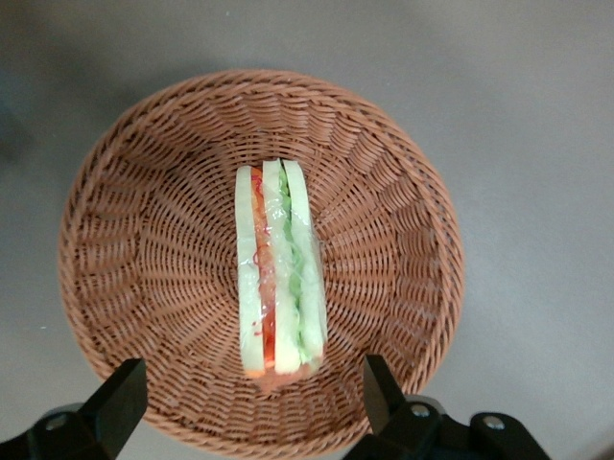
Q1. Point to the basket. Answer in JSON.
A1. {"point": [126, 241]}

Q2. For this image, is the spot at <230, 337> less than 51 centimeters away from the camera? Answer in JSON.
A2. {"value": true}

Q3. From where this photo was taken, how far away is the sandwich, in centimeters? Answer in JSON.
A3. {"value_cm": 23.5}

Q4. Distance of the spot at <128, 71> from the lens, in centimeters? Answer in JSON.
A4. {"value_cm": 29.6}

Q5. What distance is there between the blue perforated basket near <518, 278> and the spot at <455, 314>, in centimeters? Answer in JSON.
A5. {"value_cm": null}

